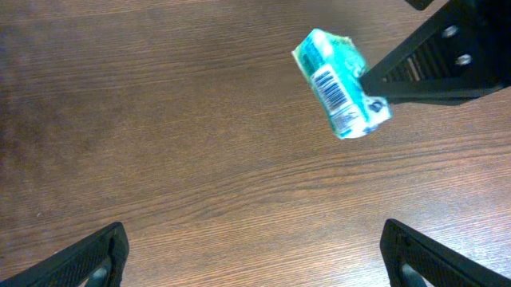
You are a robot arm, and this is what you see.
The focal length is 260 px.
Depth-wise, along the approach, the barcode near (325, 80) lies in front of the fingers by thirteen centimetres.
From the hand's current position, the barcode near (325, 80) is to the right.
